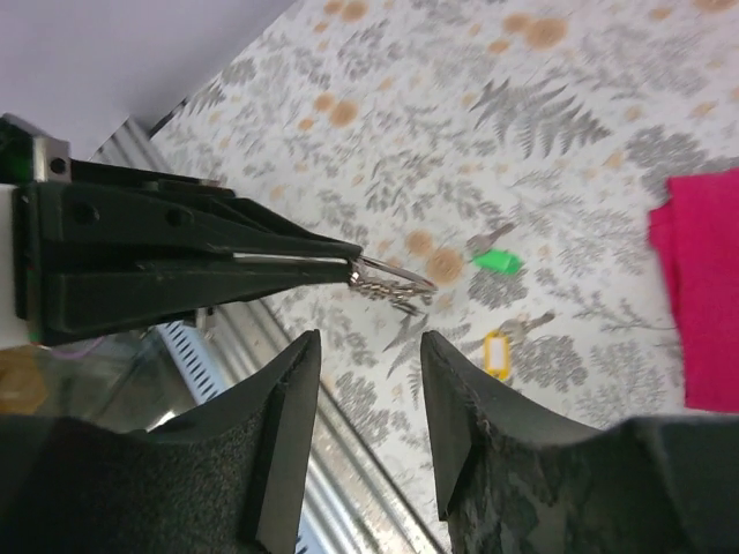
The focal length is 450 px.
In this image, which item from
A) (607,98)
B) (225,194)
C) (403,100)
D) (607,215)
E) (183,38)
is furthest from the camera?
(183,38)

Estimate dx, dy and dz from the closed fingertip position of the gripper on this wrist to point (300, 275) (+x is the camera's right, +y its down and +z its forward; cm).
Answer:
(-3.1, -2.2, 4.9)

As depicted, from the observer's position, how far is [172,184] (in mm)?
206

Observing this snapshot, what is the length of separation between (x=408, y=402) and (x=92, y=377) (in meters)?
0.436

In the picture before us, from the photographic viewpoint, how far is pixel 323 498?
447 mm

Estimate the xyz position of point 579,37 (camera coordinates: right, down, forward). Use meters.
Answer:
(0.237, -0.283, 0.516)

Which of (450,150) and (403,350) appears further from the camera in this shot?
(450,150)

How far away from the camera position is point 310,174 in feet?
1.909

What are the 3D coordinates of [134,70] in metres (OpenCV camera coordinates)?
(-0.374, -0.331, 0.700)

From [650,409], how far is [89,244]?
0.420m

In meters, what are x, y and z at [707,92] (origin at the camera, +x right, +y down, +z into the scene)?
(0.335, -0.190, 0.449)

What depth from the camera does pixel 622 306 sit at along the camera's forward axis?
41.2 cm

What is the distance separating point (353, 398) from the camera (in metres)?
0.469

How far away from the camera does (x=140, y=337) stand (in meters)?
0.592

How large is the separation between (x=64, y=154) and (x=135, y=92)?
671 mm

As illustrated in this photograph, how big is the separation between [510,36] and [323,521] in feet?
1.928

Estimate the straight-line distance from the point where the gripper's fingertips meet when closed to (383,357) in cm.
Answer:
32.9

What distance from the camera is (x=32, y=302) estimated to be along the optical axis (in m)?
0.162

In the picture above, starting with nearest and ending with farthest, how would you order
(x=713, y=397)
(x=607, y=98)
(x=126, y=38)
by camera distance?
(x=713, y=397) → (x=607, y=98) → (x=126, y=38)

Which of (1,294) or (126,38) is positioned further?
(126,38)

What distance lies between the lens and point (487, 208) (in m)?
0.487

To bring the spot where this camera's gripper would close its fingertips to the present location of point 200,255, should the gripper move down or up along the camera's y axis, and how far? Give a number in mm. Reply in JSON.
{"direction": "up", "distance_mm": 30}

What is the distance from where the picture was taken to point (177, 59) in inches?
28.55

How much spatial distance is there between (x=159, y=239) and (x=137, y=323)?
0.146 feet

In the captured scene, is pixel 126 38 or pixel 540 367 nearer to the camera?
pixel 540 367

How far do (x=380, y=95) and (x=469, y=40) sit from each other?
5.09 inches

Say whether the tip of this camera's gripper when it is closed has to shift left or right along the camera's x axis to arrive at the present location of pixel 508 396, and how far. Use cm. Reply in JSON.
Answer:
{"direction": "right", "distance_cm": 2.8}
